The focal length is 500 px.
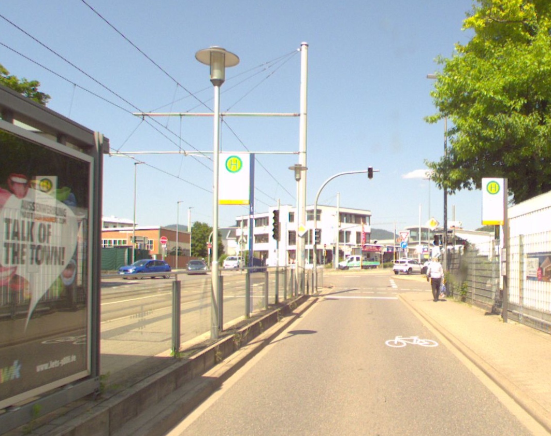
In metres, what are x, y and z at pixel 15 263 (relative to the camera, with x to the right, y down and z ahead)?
(-1.70, 0.32, 3.73)

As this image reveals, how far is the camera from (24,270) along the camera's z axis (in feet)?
12.5

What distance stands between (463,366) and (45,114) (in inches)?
228

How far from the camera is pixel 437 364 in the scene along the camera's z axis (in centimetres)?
688

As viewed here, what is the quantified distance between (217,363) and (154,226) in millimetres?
66361

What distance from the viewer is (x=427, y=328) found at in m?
11.0

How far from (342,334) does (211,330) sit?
3203 mm

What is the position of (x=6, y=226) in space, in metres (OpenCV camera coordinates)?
(-1.70, 0.08, 3.65)

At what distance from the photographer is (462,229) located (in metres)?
24.3

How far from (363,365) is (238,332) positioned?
2352 millimetres

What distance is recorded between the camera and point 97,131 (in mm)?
4714

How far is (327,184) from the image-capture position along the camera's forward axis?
88.4 ft

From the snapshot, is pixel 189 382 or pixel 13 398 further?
pixel 189 382

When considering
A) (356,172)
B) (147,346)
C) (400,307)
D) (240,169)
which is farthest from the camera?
(356,172)

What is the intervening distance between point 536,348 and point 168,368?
18.6ft

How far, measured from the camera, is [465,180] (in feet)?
59.1

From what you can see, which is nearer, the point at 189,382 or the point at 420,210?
the point at 189,382

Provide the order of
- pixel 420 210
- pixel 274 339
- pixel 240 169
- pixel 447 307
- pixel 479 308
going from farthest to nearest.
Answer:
pixel 420 210, pixel 447 307, pixel 479 308, pixel 240 169, pixel 274 339

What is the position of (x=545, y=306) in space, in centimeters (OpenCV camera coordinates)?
(548, 175, 926)

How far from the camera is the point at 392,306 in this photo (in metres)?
16.8

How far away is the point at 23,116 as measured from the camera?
12.7 ft

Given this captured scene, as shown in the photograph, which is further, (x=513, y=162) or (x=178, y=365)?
(x=513, y=162)

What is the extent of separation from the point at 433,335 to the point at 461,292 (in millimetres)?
8295
